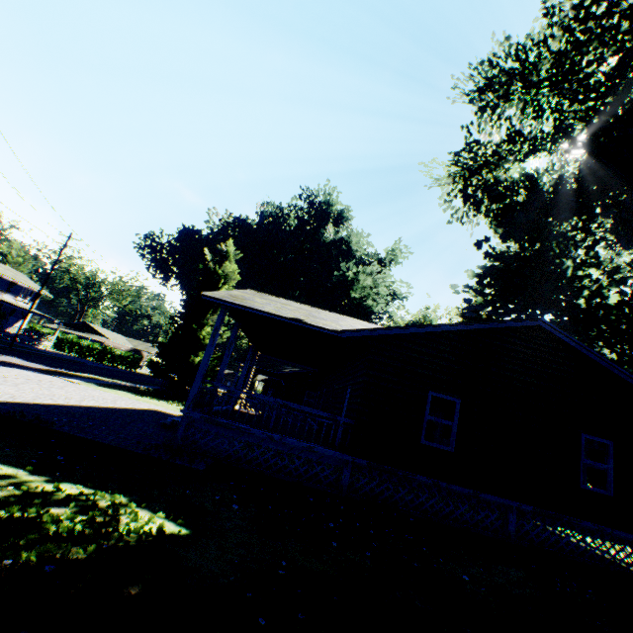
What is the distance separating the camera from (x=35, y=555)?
3148 millimetres

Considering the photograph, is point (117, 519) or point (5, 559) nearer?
point (5, 559)

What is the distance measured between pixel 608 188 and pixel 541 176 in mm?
2913

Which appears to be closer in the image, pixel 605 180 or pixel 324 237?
pixel 605 180

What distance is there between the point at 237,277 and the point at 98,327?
59247mm

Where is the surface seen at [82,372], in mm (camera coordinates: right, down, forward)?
(-18754, 4480, 25375)

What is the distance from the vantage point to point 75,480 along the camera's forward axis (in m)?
5.24

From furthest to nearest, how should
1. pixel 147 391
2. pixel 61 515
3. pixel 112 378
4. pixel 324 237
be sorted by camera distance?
pixel 324 237 > pixel 112 378 > pixel 147 391 > pixel 61 515

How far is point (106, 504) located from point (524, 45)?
26451 mm

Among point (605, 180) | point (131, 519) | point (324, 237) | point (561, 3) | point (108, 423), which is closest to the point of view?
point (131, 519)

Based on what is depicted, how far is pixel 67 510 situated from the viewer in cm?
412

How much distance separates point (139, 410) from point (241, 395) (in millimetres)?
5499

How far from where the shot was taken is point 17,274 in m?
47.8

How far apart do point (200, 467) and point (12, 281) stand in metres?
55.1

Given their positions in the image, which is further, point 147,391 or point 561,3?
point 147,391

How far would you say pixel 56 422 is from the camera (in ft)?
26.7

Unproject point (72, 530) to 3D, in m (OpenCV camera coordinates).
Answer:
(-2.85, 2.51, 3.70)

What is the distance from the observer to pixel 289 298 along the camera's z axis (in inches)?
1710

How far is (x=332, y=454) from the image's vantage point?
920 cm

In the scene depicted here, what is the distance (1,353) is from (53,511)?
26.2 m

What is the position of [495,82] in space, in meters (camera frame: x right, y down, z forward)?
(10.25, -13.43, 18.17)

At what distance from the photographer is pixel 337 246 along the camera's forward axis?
54.3m

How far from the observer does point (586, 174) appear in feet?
47.1
